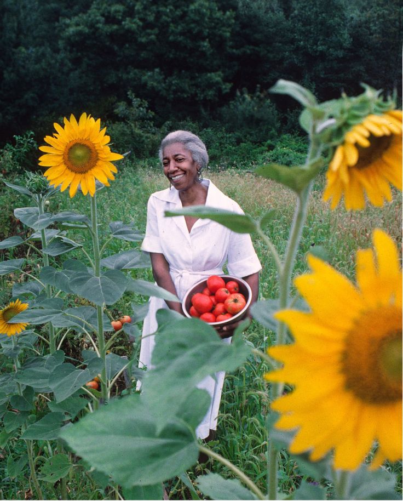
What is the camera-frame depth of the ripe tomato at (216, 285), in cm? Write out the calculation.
Edges: (207, 288), (222, 278)
Actual size parallel to the image plane ≈ 6.3 cm
Size in pixels = sqrt((222 - 207)^2 + (288 - 278)^2) = 18 px
Focal length ≈ 500 px
Depth = focal length * actual size / size in pixels = 500 * 6.3 / 18 = 175.0 cm
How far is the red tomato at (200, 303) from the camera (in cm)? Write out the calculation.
Edges: (191, 303), (213, 303)
Actual size parallel to the image plane ≈ 7.2 cm
Size in pixels = 213 - 191 = 22 px
Depth = focal length * actual size / size in pixels = 500 * 7.2 / 22 = 163.6 cm
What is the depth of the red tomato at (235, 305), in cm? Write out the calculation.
Edges: (226, 311), (243, 295)
Actual size parallel to the image plane ≈ 7.6 cm
Size in pixels = sqrt((243 - 226)^2 + (311 - 295)^2) = 23 px
Depth = focal length * actual size / size in pixels = 500 * 7.6 / 23 = 165.2 cm
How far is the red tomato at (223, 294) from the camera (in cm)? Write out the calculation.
Edges: (214, 294), (230, 294)
Actual size parallel to the image plane ≈ 5.3 cm
Size in pixels = 230 - 214 = 16 px
Depth = focal length * actual size / size in pixels = 500 * 5.3 / 16 = 165.6 cm
